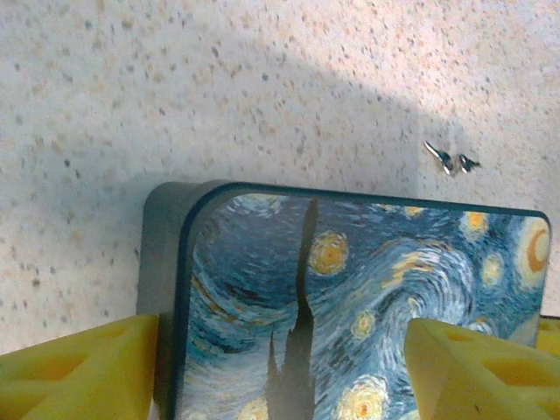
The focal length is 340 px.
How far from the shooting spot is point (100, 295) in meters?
0.136

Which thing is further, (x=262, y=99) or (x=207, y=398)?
(x=262, y=99)

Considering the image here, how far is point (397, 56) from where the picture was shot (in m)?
0.202

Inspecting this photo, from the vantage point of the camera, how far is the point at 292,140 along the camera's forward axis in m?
0.172

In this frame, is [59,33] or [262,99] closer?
[59,33]

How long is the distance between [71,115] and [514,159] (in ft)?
1.012

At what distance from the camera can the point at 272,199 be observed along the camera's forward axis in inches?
3.23

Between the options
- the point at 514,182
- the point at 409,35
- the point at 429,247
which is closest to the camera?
the point at 429,247

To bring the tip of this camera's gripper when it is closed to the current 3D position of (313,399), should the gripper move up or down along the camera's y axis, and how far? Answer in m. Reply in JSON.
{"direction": "down", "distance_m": 0.019}

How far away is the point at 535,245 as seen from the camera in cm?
15.2

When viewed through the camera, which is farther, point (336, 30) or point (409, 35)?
point (409, 35)

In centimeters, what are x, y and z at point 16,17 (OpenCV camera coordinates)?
(-9.0, -6.5, 11.5)

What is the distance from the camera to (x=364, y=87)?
0.627 feet

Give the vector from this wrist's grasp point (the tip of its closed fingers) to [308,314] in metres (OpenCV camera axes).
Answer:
(0.006, -0.006, -0.002)

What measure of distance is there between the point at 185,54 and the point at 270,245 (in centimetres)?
10.2

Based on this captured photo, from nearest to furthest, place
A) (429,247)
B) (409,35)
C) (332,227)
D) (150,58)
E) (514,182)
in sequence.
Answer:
(332,227) < (429,247) < (150,58) < (409,35) < (514,182)

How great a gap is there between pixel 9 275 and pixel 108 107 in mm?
71

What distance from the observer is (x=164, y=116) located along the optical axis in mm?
141

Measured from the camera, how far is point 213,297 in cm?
7.8

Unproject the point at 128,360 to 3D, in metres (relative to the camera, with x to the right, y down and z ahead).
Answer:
(-0.033, 0.033, 0.073)

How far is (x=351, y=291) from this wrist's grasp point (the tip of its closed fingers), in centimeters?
2.3

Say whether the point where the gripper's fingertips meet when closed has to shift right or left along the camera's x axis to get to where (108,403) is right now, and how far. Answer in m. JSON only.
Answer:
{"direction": "left", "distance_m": 0.035}

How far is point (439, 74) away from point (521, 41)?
0.339ft

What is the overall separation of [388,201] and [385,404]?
0.222ft

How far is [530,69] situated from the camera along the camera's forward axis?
0.273m

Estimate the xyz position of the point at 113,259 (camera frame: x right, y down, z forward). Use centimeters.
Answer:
(-6.7, 2.0, 13.7)
